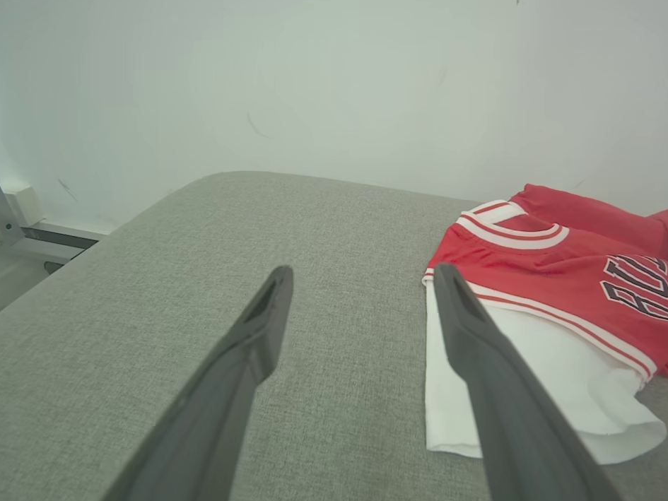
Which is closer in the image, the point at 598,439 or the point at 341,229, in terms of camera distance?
the point at 598,439

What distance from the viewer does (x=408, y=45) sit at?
52.1 cm

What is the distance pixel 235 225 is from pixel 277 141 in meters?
0.331

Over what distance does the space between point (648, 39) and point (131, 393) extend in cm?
72.5

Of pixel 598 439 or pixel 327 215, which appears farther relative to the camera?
pixel 327 215

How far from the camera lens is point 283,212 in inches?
14.85

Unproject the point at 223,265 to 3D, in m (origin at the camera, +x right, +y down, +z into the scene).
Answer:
(-0.092, 0.013, 0.294)

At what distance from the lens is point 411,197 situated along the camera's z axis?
43.1cm

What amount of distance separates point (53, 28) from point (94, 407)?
2.426 ft

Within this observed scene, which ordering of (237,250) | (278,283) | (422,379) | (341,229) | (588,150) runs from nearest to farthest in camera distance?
(278,283), (422,379), (237,250), (341,229), (588,150)

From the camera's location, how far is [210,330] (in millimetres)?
235

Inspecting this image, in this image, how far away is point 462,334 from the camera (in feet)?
0.270

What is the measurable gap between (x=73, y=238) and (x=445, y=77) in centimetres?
87.0

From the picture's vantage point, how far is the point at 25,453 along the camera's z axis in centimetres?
17.2

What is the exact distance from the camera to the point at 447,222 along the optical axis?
0.368 m

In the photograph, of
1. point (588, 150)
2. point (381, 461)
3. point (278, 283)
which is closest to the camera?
point (278, 283)

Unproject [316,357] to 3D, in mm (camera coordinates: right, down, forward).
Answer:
(-11, 68, 217)

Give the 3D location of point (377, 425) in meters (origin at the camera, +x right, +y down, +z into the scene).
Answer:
(0.024, 0.096, 0.183)

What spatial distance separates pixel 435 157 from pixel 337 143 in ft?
0.569

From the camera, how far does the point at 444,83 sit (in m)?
0.532

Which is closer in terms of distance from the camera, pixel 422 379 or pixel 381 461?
pixel 381 461

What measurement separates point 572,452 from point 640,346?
0.735 feet

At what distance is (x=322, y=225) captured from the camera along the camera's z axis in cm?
35.1
